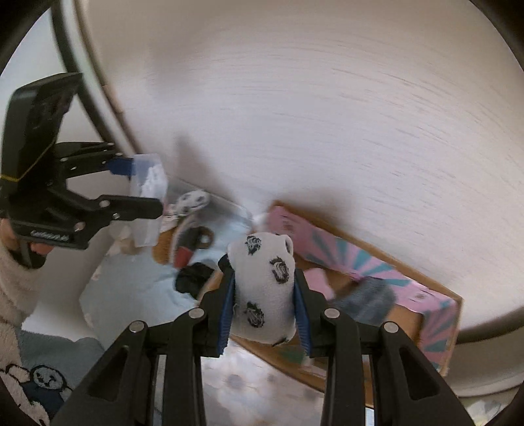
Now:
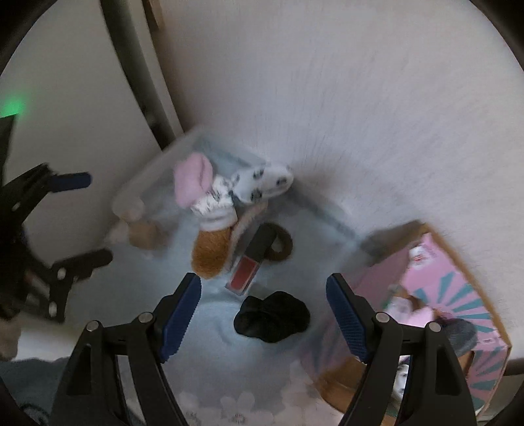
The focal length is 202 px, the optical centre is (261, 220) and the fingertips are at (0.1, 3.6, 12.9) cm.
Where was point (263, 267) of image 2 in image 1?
[197, 253]
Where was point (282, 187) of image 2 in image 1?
[202, 202]
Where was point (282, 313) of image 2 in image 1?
[197, 274]
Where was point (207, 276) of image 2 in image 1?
[163, 263]
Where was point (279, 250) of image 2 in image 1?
[206, 242]
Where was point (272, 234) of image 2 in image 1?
[199, 232]
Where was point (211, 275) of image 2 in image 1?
[165, 262]
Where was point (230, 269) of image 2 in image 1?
[174, 256]
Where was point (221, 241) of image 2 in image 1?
[166, 239]
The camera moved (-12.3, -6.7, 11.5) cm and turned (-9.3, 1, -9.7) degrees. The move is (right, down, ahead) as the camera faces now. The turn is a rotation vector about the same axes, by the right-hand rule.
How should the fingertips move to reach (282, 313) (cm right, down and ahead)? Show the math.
In image 1: (197, 274)
Lens distortion: small
Without the rotation = (197, 274) rotated by (9.3, -1, 9.7) degrees = (189, 229)
Parallax in x = 189 - 282 = -93 px
Pixels from centre = 189 - 261 = -72 px
Depth = (focal length * move right - pixels from centre * move ahead) / parallax = (202 * (-12.3) - (-72) * 11.5) / (-93) = (-2484.6 - (-828)) / (-93) = -1656.6 / (-93) = 17.8 cm
Right of the camera ~ 2.0 cm
Down from the camera ~ 8.8 cm
Offset = (right, down, depth) - fingertips = (2.0, 8.8, 17.8) - (0.1, 3.6, 12.9) = (1.9, 5.2, 4.9) cm
If I closed now, would that point be between the fingertips? no
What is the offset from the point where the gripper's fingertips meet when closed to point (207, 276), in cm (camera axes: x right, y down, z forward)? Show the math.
In image 1: (163, 263)
Lens distortion: large, but it has little effect on this depth
Without the rotation = (163, 263) rotated by (9.3, -1, 9.7) degrees = (157, 213)
Parallax in y = 213 - 276 = -63 px
Pixels from centre = 213 - 220 = -7 px
Depth = (focal length * move down - pixels from centre * move ahead) / parallax = (202 * (-6.7) - (-7) * 11.5) / (-63) = (-1353.4 - (-80.5)) / (-63) = -1272.9 / (-63) = 20.2 cm
Right of the camera ~ -5.7 cm
Down from the camera ~ 5.9 cm
Offset = (right, down, depth) - fingertips = (-5.7, 5.9, 20.2) - (0.1, 3.6, 12.9) = (-5.8, 2.3, 7.3) cm
If I closed now, would that point be between the fingertips? no
